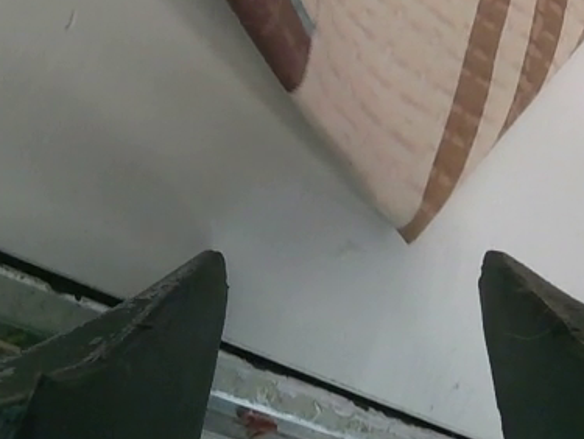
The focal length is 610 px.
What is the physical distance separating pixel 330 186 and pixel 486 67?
0.076 m

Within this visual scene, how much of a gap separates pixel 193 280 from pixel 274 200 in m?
0.046

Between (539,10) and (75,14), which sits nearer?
(75,14)

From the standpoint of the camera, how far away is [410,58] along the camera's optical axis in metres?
0.187

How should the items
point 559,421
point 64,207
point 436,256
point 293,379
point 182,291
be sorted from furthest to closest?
point 436,256 → point 293,379 → point 64,207 → point 182,291 → point 559,421

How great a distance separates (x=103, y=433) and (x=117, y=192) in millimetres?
73

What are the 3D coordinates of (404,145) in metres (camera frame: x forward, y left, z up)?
(0.182, -0.034, 0.022)

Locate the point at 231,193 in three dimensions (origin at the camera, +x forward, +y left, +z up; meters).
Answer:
(0.159, 0.015, 0.007)

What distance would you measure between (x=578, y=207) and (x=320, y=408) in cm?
14.0

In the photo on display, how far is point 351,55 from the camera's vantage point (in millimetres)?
176

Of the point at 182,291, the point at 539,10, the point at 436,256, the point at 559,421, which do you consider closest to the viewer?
the point at 559,421

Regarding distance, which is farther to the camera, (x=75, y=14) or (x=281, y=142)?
(x=281, y=142)

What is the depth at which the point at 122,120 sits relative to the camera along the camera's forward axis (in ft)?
0.482

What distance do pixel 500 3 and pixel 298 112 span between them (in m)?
0.096

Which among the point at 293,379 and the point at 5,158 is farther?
the point at 293,379

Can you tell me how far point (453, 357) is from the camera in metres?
0.194

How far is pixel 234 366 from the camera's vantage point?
0.510ft

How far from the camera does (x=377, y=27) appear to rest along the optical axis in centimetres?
18.2

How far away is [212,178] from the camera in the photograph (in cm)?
15.7

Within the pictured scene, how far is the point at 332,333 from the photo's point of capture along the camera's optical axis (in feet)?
0.563

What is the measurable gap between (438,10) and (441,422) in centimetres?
13.3

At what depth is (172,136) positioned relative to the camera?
0.501ft

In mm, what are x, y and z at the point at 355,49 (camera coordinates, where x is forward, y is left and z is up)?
(177, -19, 50)
